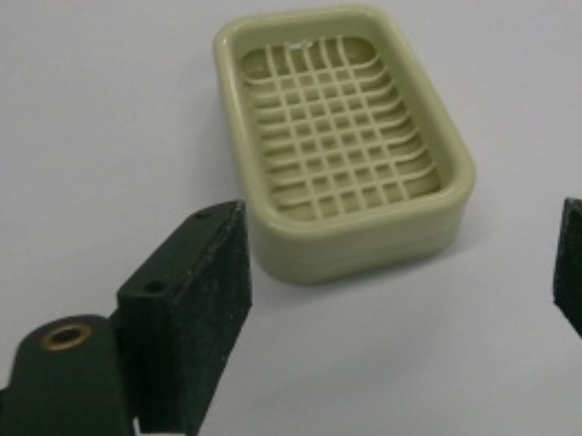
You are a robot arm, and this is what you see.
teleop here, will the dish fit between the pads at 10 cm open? Yes.
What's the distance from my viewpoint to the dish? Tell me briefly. From where the picture was taken, the dish is about 20.6 cm away.
